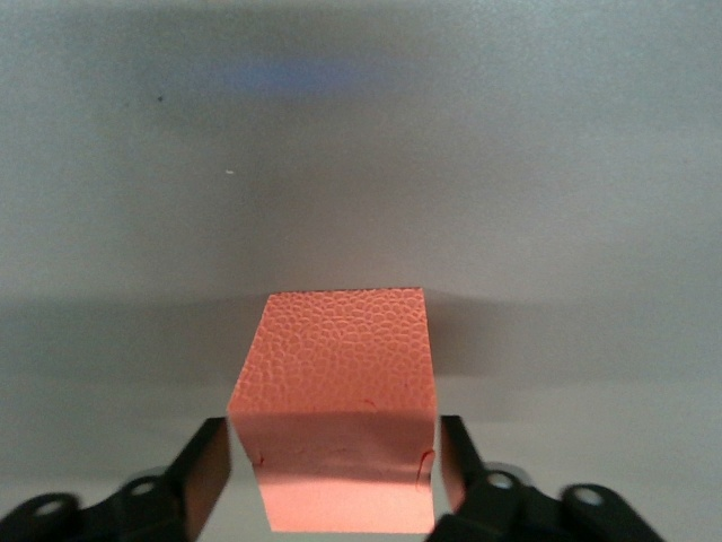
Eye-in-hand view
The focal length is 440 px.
**Question:** Distance from camera to the block near column 339, row 374: does it exceed 70 mm?
**Answer:** Yes.

**Question:** Would you say the spot at column 684, row 376 is behind the spot at column 531, row 177, depth-wise, from the camera's view?
**Answer:** Yes.

**Question:** Could you estimate how far the spot at column 509, row 115 is from the camera?
**Answer:** Approx. 129 mm.

**Question:** How far off is the spot at column 701, row 267 from whoever took this picture?
**Answer:** Approx. 150 mm.

